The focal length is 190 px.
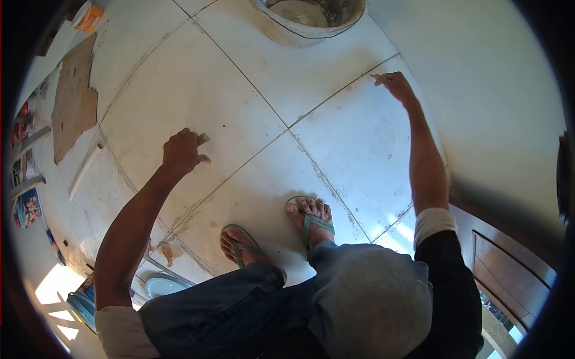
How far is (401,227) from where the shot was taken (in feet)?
2.012

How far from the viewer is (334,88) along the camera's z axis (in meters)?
0.460

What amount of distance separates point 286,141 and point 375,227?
43.1cm

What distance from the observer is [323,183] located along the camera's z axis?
0.525 m

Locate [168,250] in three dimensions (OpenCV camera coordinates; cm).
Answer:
(-43.7, 25.8, 51.4)

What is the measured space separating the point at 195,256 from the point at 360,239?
586mm

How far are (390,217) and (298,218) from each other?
14.12 inches

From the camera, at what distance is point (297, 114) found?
1.539 feet

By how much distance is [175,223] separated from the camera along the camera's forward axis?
500 millimetres

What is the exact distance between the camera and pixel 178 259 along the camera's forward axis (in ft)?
1.760

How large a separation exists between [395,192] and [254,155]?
0.484 metres

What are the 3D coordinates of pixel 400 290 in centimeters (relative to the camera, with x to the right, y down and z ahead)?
(8.1, 8.4, 10.0)

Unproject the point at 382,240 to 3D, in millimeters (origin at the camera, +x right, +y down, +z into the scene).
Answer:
(354, 243, 618)

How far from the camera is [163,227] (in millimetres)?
500

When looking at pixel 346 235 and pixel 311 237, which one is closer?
pixel 311 237

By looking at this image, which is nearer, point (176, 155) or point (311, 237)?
point (176, 155)

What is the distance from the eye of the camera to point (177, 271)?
1.783ft

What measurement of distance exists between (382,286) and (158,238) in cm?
68.4

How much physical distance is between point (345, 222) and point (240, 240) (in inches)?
13.16

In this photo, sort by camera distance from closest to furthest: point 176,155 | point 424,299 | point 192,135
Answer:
point 424,299
point 176,155
point 192,135

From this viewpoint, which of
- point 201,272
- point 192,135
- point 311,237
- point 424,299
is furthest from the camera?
point 201,272

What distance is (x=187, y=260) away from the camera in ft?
1.768
